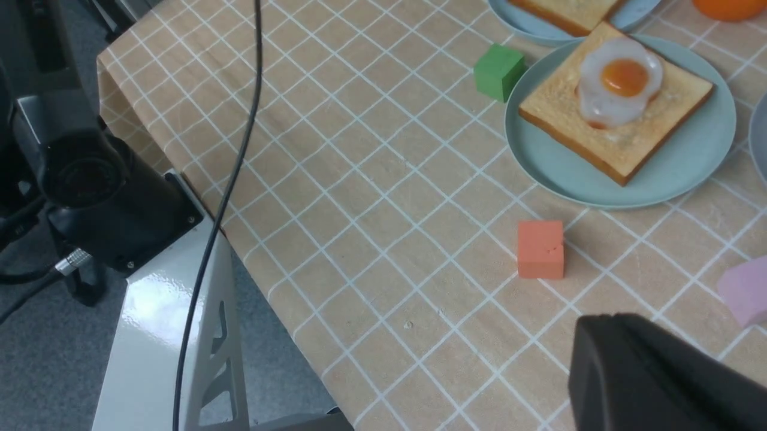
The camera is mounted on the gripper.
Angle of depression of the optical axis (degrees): 57
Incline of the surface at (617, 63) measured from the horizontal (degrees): 3
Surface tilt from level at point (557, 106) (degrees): 6
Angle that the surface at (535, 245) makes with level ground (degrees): 1
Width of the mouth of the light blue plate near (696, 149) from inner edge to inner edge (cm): 17.9
